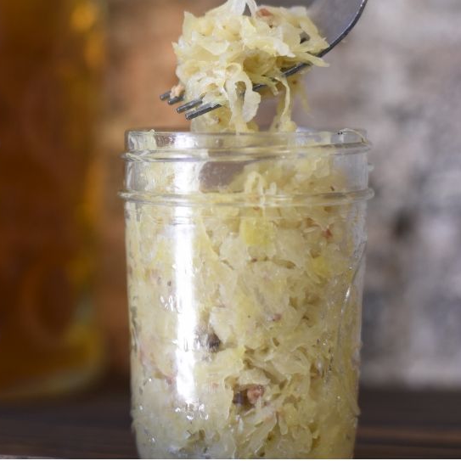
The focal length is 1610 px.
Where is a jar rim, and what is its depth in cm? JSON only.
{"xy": [240, 143], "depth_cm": 43.8}
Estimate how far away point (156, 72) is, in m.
0.615
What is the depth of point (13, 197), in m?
0.570
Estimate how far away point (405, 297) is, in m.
0.587
